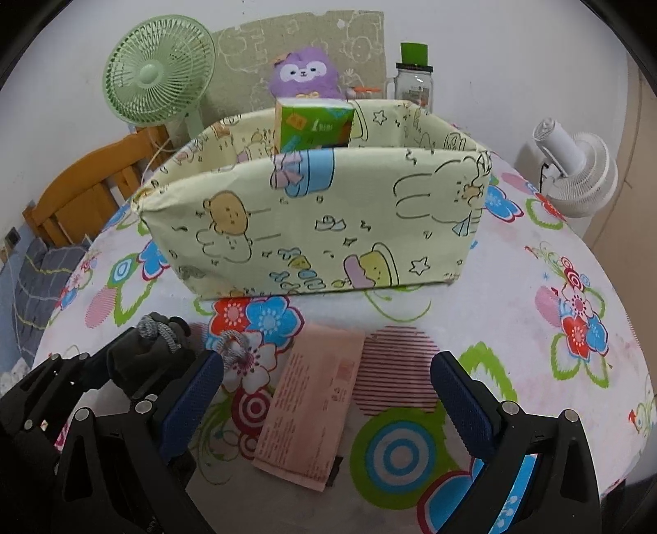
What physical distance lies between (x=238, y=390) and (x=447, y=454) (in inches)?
4.89

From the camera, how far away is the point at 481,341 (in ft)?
0.450

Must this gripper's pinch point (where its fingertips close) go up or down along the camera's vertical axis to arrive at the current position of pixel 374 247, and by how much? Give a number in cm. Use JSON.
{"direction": "up", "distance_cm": 5.5}

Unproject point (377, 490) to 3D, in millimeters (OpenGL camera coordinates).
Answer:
(25, -104, -92)

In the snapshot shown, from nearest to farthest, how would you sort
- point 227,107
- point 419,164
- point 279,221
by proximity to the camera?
point 419,164, point 279,221, point 227,107

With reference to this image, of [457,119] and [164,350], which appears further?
[457,119]

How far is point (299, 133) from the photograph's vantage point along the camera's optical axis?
152 millimetres

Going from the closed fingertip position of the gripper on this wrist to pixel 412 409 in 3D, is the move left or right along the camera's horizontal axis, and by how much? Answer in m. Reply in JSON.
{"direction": "right", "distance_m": 0.045}

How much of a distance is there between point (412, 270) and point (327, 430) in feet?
0.345

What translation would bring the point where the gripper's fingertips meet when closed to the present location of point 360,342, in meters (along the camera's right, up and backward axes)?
(0.019, 0.001, -0.014)

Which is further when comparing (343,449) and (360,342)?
(360,342)

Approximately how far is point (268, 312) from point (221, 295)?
38 millimetres

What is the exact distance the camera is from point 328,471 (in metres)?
0.098

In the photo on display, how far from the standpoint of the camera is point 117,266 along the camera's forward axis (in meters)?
0.229

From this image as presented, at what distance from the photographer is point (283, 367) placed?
142mm

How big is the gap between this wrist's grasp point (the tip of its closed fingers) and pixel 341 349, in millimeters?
13

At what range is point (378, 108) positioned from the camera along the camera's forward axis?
0.196 metres

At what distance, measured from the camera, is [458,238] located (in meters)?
0.133

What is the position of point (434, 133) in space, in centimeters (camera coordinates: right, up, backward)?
(7.6, 10.5, -14.5)

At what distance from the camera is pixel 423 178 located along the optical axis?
0.339 ft

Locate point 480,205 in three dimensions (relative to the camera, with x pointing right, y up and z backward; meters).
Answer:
(0.084, 0.041, -0.115)

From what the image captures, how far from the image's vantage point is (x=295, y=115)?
0.140 m

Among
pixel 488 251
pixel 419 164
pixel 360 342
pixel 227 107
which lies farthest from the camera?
pixel 227 107

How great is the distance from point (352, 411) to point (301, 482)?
4.8 centimetres

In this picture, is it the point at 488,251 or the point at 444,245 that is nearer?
the point at 444,245

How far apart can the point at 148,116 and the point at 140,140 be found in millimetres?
252

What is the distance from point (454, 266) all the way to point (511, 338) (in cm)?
6.5
